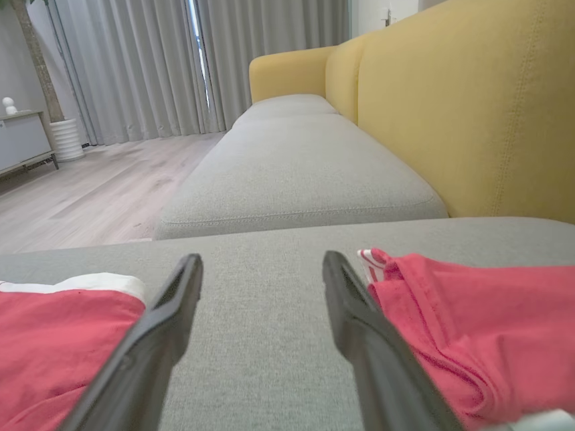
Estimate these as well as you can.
What distance separates the spot at (x=574, y=310) from the camera? Report lengths in millimeters. Leave out the unit.
Answer:
215
What distance separates the spot at (x=260, y=294) from the camera? Report lengths in millimeters. Leave out the unit.
Answer:
294
What distance separates the spot at (x=363, y=114) from the camera? Report lengths in millimeters. Leave out the unit.
Answer:
1417
What distance separates the spot at (x=453, y=112) from the camera? Report lengths in millimeters. Leave out the unit.
Answer:
639
What distance separates the spot at (x=116, y=177) from the camera? Report lengths in millimeters. Leave out the unit.
Answer:
2252
What distance separates the spot at (x=379, y=126) from the camera? Report lengths in millimeters. Leave out the unit.
Answer:
1163
Give me the range from the camera to the spot at (x=21, y=1). Report lengths in millimeters. Leave out the unit.
Answer:
2559
Kindly provide the distance between the spot at (x=21, y=1) and the spot at (x=116, y=177). Report lengths in millimeters. Leave out the unit.
Answer:
1826
